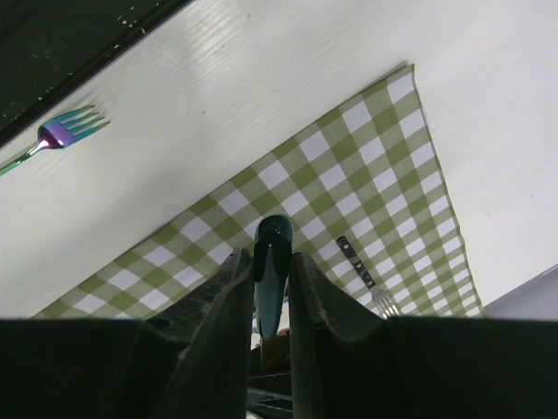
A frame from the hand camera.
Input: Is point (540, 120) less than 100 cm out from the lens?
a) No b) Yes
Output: b
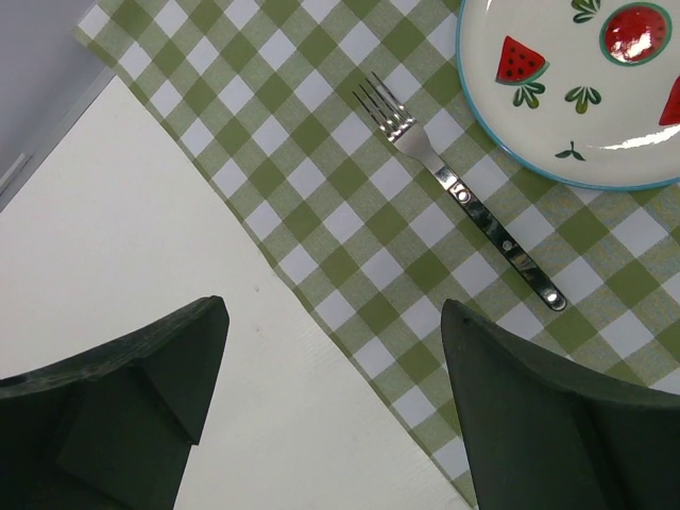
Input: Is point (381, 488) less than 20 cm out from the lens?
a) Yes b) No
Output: b
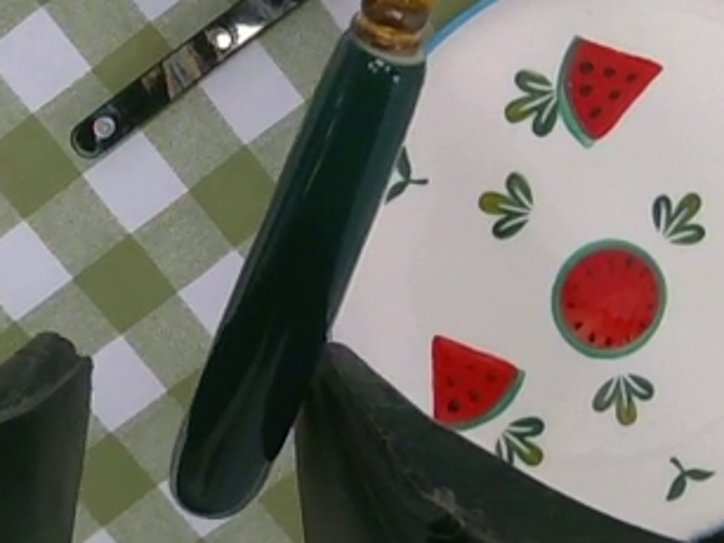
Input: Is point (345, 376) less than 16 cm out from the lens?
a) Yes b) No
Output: a
